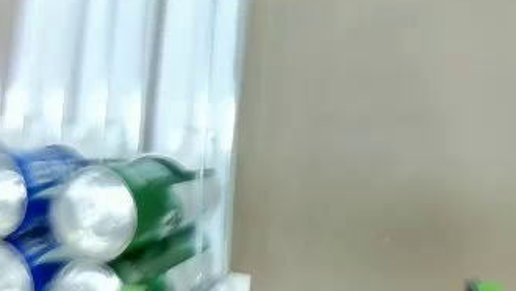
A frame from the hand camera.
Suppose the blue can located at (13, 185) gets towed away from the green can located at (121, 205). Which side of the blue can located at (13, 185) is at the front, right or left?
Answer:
Left.
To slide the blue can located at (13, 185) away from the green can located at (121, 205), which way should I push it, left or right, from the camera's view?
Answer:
Left.
